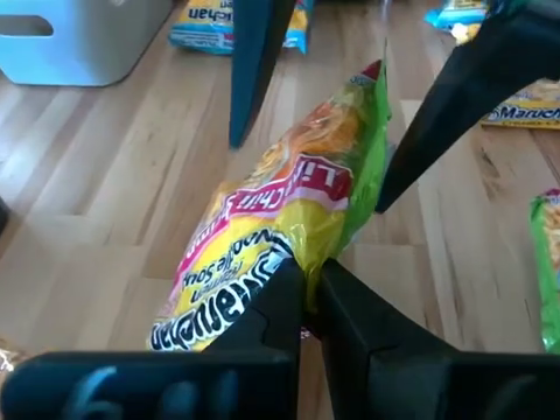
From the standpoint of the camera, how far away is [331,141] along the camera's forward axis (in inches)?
5.07

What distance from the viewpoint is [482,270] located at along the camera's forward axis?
0.215 metres

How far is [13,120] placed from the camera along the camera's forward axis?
1.078 feet

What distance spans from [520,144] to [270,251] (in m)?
0.252

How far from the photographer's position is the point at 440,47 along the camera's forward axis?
36.4cm

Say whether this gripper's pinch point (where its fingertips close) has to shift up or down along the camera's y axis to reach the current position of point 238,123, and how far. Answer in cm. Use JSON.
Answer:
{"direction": "up", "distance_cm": 5.3}

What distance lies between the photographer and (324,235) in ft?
0.343

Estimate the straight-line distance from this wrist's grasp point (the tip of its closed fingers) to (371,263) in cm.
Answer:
12.2

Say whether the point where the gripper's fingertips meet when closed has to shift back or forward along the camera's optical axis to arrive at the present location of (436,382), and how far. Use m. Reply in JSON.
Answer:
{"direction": "back", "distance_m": 0.068}

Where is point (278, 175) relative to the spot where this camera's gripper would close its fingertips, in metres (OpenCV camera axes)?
(-0.010, -0.032, 0.018)

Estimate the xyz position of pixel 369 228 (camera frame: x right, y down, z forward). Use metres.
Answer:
(0.056, 0.011, 0.238)

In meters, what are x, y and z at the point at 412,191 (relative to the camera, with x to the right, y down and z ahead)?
(0.089, -0.012, 0.254)

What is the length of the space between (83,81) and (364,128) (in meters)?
0.312

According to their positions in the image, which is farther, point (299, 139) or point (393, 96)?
point (393, 96)

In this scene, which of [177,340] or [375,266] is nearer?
[177,340]

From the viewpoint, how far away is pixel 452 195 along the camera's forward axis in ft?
0.821

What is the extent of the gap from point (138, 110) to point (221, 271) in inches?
10.02

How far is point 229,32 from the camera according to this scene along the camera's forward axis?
35.1 centimetres

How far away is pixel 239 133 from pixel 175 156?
0.158 metres

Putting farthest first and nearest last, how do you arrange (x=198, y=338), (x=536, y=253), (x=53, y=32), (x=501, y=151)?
(x=53, y=32) > (x=501, y=151) > (x=536, y=253) > (x=198, y=338)

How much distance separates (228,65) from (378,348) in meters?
0.349

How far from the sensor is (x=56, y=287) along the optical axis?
0.732 ft

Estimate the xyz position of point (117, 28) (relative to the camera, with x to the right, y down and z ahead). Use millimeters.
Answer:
(-146, -163, 337)

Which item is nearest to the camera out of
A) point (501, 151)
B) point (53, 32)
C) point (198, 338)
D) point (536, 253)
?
point (198, 338)

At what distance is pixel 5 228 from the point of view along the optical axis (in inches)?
9.99

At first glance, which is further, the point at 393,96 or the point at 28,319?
the point at 393,96

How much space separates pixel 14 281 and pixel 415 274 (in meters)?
0.240
